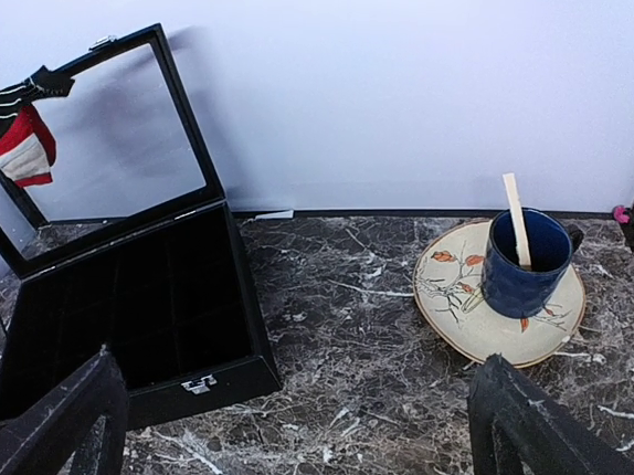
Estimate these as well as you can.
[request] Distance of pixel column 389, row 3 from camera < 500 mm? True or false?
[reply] true
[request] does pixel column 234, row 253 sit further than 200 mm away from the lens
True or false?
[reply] true
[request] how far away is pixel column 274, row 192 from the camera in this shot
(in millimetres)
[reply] 550 mm
